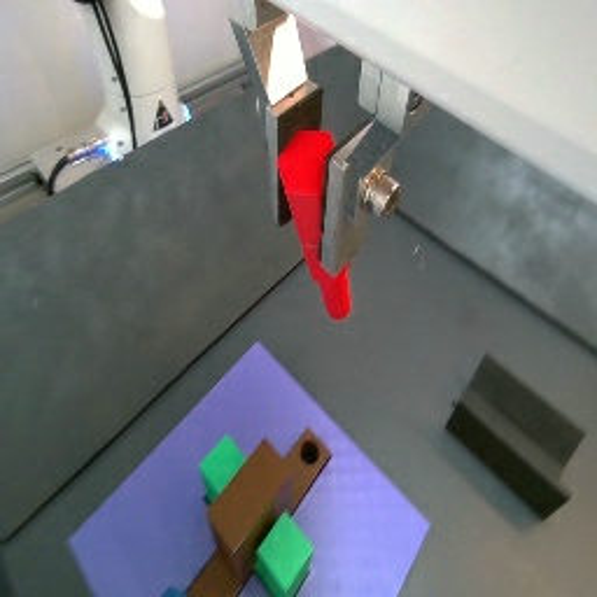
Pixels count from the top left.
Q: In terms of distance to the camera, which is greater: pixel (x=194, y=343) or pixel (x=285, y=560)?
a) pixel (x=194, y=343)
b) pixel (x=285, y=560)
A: a
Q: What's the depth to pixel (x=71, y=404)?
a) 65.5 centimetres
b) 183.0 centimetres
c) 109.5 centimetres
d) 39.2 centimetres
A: d
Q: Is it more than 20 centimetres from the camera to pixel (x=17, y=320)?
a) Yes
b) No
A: a
